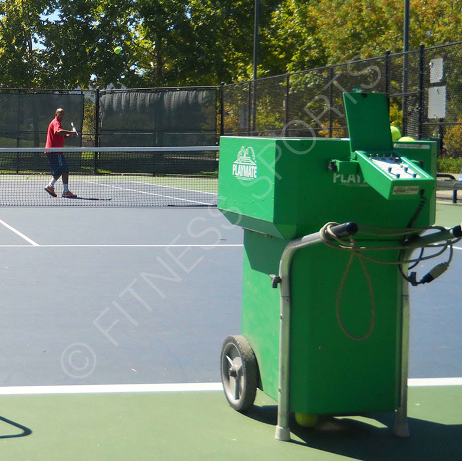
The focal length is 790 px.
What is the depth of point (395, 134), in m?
6.516
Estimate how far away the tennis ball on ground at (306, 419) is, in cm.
329.9
